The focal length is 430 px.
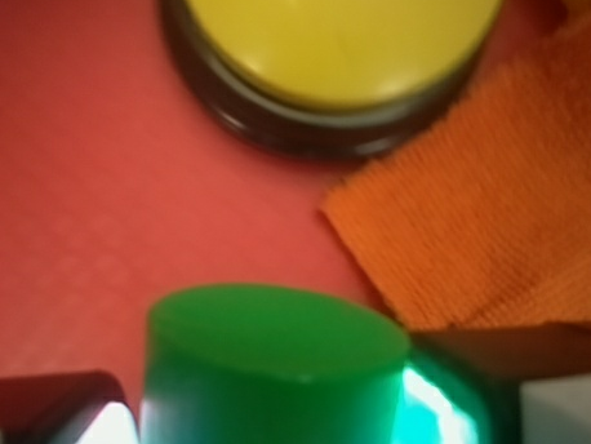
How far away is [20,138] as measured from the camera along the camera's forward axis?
0.118 meters

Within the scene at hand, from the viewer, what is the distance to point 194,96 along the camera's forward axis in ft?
0.401

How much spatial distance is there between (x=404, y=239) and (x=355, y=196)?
0.063 feet

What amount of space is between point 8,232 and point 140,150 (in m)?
0.047

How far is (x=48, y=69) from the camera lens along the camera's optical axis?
0.119 m

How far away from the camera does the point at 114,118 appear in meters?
0.122

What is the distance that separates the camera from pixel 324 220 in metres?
0.129

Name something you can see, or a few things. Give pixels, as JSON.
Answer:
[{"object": "cylinder", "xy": [271, 423]}]

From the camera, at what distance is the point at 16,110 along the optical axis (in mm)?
118

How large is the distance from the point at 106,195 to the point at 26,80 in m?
0.042

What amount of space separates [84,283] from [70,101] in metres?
0.054

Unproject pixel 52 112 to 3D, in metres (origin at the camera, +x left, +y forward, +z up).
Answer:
(0.071, 0.119, 0.033)

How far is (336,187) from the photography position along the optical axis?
12.8cm

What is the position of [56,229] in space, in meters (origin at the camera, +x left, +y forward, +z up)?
(0.071, 0.120, -0.002)

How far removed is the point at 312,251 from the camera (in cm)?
12.9
